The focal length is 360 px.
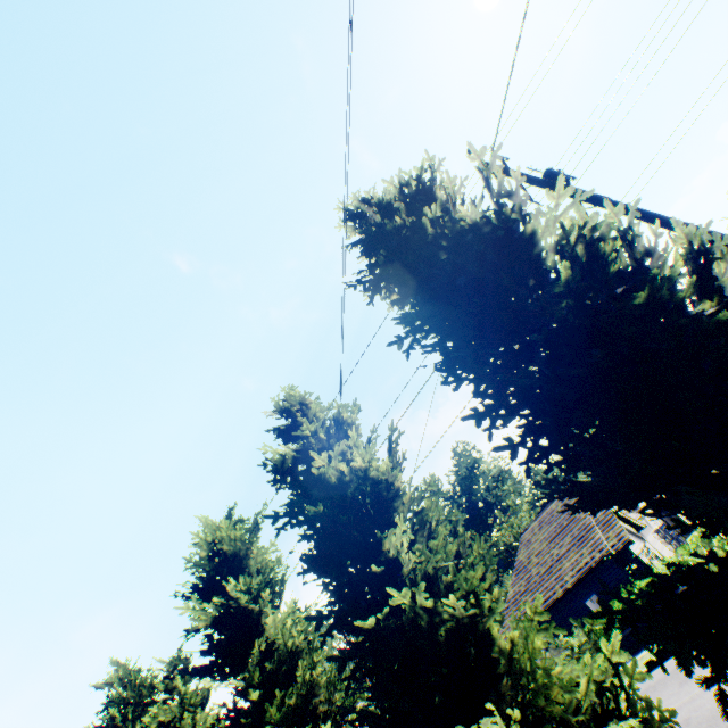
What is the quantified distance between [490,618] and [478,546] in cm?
183

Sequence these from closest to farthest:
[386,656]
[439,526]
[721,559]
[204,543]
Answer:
[721,559] < [386,656] < [439,526] < [204,543]

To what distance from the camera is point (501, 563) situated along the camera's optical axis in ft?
250

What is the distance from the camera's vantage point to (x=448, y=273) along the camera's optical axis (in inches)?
243

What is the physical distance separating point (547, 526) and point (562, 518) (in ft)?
4.83

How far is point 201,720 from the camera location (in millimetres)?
12094

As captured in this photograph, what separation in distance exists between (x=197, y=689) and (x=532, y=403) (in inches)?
588

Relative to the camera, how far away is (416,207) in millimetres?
6484

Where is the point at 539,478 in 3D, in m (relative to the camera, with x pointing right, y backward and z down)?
(3.04, -6.29, 1.98)

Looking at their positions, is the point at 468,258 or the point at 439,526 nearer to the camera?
the point at 468,258

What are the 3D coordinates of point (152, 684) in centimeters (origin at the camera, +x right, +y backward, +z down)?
(-739, -1274, 1121)

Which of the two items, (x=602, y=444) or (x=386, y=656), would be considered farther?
(x=386, y=656)

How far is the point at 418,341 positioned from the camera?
25.4 ft

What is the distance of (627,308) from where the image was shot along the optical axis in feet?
14.4

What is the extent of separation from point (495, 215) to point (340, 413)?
5.57m

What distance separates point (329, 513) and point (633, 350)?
19.1 feet

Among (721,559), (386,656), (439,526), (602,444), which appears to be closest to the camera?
(721,559)

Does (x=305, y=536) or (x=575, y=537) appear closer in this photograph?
(x=305, y=536)

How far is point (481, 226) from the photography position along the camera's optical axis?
577 cm

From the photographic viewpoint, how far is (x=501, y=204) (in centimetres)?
619

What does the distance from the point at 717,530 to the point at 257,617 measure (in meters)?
10.4

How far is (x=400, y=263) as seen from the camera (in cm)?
606

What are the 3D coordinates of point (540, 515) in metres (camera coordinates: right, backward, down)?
(13.80, -28.41, 11.85)
